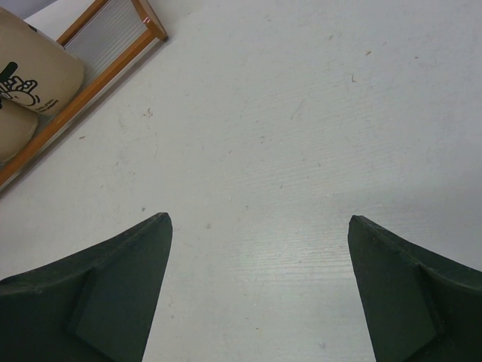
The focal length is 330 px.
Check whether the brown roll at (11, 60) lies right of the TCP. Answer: no
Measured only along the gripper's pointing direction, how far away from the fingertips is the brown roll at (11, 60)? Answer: approx. 284 millimetres
